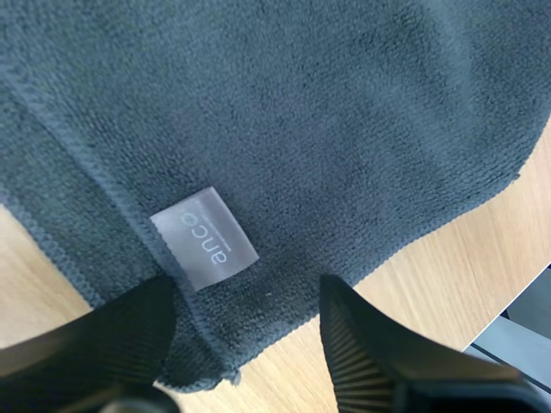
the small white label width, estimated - 0.019 m.
